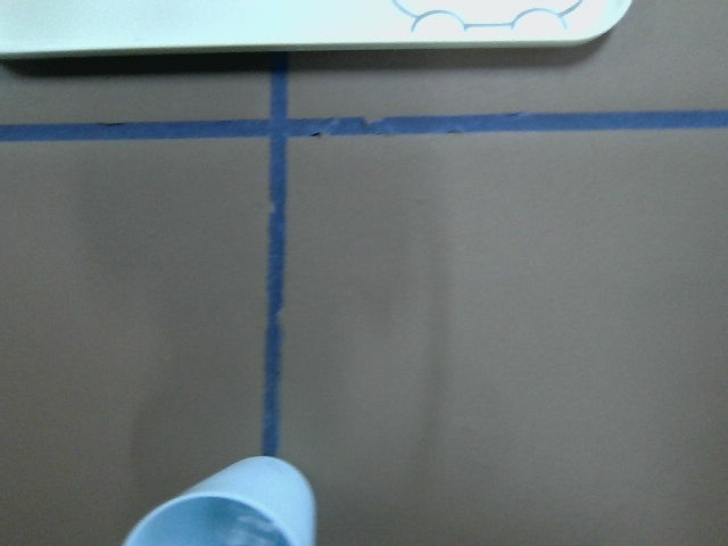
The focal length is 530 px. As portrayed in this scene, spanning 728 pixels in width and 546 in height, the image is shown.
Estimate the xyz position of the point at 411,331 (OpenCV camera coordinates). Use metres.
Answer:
(0.025, 0.033, 0.286)

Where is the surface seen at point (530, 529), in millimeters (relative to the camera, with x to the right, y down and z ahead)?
(88, 137, 279)

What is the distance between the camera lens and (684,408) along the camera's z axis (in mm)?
279

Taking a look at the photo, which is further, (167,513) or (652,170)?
(652,170)

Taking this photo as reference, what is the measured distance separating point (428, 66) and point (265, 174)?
0.108m

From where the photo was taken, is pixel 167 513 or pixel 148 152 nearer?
pixel 167 513

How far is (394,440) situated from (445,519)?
4.9 cm

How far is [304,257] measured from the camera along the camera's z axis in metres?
0.290

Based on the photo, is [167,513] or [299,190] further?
[299,190]

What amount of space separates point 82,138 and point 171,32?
7.8 cm

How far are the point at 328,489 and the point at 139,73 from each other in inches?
10.04

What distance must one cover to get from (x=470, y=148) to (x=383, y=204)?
0.056m

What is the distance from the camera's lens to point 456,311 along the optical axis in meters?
0.285

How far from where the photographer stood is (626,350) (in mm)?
281

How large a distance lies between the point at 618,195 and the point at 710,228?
0.052 m

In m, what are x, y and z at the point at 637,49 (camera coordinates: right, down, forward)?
(0.149, -0.121, 0.287)

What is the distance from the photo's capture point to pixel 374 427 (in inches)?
11.21

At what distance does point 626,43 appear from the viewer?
0.287 meters

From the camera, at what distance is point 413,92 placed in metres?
0.291

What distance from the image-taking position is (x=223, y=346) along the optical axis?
290 mm

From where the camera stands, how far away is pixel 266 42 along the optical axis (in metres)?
0.286
